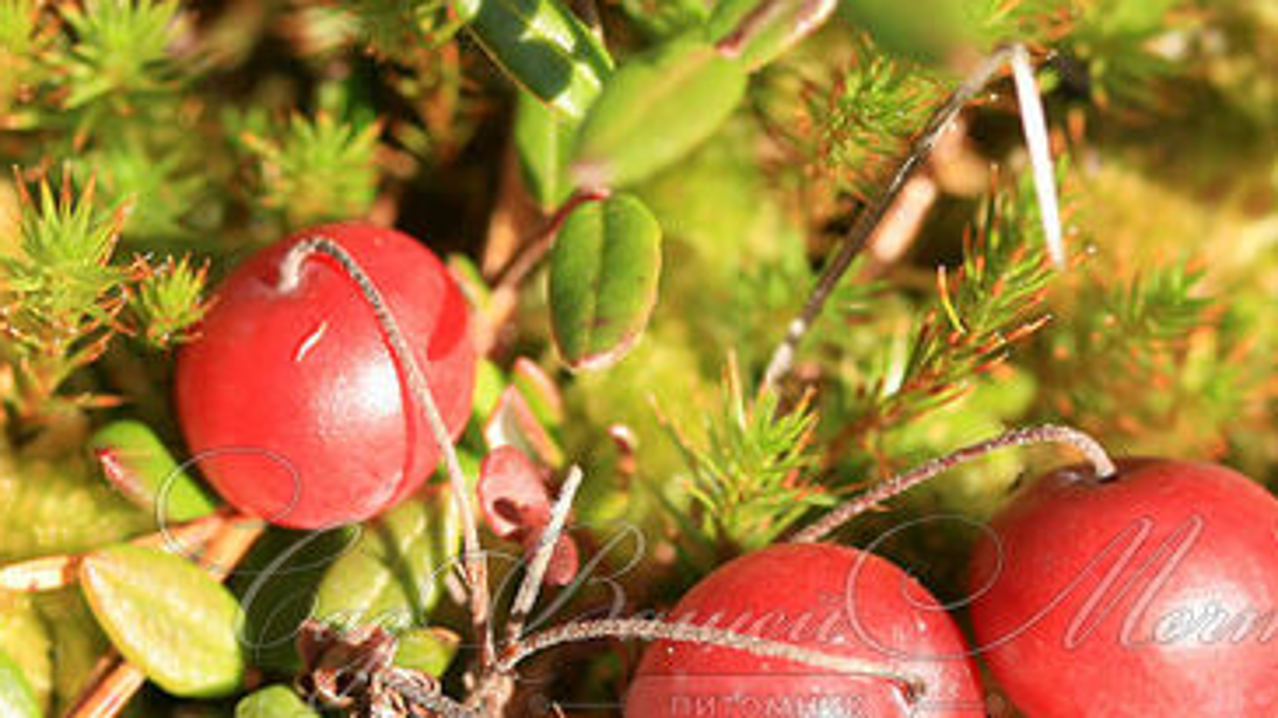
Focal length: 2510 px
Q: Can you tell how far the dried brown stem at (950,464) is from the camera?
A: About 3.3 inches from the camera.
